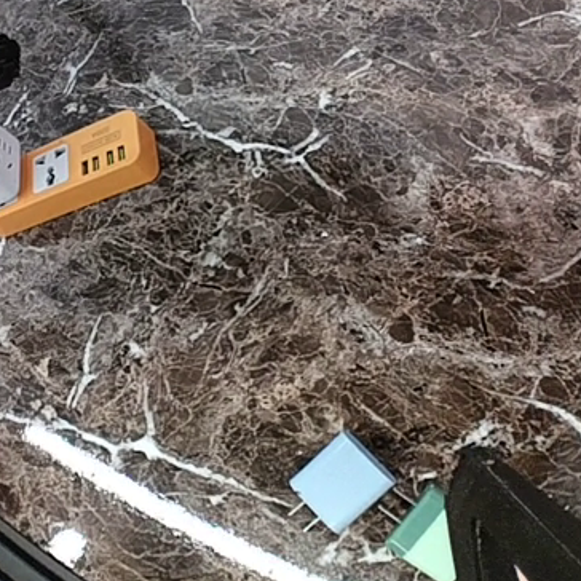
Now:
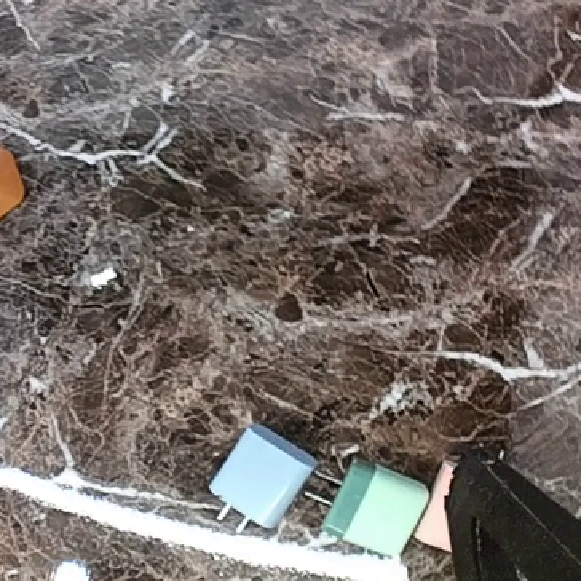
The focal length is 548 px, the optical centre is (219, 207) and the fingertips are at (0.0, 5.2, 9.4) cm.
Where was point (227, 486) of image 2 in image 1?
[305, 484]
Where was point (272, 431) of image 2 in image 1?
[359, 442]
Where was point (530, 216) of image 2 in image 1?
out of view
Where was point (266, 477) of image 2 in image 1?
[345, 484]
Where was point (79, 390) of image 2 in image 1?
[178, 363]
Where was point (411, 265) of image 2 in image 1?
[522, 313]
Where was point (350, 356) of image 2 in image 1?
[449, 386]
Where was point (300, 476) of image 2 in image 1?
[379, 489]
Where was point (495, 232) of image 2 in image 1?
out of view
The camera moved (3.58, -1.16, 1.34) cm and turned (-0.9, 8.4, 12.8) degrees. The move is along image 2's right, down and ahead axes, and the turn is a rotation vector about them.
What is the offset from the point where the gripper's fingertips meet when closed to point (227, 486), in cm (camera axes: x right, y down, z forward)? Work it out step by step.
In image 1: (305, 484)
Lens distortion: too large to triangulate
Estimated depth ≈ 26.3 cm
Right of the camera ≈ 0.4 cm
Down from the camera ≈ 14.7 cm
From the fingertips = (right, down, depth) - fingertips = (0.4, 14.7, 26.3) - (0.0, 5.2, 9.4) = (0.4, 9.5, 16.9) cm
Between the fingers? no
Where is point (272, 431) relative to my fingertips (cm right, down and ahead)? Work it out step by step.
In image 1: (359, 442)
Lens distortion: too large to triangulate
Estimated depth ≈ 28.3 cm
Right of the camera ≈ 2.9 cm
Down from the camera ≈ 12.3 cm
From the fingertips = (right, down, depth) - fingertips = (2.9, 12.3, 28.3) - (0.0, 5.2, 9.4) = (2.9, 7.1, 18.9) cm
Between the fingers? no
